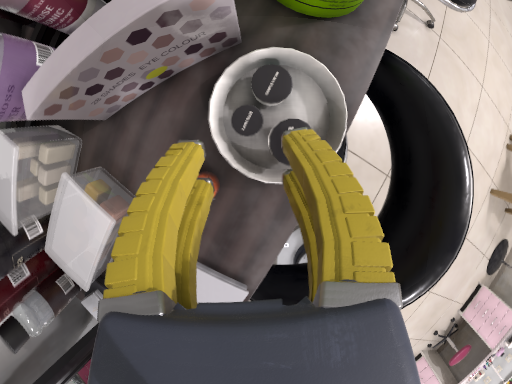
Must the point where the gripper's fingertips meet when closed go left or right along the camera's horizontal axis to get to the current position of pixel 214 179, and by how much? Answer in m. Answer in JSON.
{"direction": "left", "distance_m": 0.038}

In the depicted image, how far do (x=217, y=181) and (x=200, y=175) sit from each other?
2.5 cm

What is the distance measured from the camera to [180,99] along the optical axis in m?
0.236

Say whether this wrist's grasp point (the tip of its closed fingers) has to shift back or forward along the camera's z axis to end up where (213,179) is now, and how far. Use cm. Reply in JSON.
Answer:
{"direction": "forward", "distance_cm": 9.3}

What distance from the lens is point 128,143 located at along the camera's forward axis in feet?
0.815

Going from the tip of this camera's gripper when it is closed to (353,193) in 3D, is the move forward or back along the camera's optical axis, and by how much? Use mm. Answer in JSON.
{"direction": "back", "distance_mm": 60}

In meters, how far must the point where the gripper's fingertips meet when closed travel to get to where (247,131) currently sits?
0.077

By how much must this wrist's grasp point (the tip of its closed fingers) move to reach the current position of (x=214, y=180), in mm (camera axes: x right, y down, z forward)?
(-38, 4, 95)

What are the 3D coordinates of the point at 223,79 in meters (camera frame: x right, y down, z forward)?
(-0.032, -0.111, 0.202)

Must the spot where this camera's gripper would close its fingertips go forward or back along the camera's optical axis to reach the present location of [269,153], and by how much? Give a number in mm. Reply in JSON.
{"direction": "forward", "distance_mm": 100}

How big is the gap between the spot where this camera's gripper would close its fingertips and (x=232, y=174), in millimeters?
114

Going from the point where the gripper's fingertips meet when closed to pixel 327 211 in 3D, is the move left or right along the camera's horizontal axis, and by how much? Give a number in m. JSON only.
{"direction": "right", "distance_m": 0.034}

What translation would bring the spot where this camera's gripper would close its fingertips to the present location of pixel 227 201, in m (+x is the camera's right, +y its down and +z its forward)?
(-0.027, 0.028, 0.121)

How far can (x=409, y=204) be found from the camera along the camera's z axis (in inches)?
11.32

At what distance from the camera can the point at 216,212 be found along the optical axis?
27.0cm

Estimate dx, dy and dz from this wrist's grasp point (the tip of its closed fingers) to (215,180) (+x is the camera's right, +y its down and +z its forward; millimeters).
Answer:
(-38, 4, 99)

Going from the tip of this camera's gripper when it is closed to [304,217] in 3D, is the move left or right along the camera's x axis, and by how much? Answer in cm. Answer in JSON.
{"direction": "right", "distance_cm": 3.3}

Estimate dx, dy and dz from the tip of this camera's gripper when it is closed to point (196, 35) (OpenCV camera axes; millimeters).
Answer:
(-46, -123, 16)

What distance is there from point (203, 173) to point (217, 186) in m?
0.021
